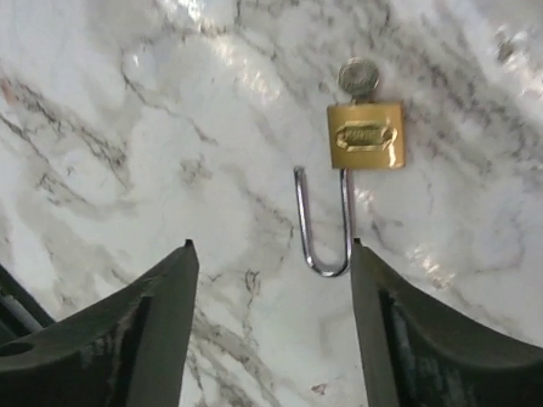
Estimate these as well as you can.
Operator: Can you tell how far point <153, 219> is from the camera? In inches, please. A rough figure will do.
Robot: 10 inches
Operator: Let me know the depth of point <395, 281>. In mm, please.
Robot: 108 millimetres
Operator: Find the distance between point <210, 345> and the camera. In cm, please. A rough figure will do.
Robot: 26 centimetres
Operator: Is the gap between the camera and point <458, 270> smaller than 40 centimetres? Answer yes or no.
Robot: Yes
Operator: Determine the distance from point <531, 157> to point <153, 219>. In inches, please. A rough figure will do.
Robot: 7 inches
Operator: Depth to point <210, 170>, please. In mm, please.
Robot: 224 millimetres
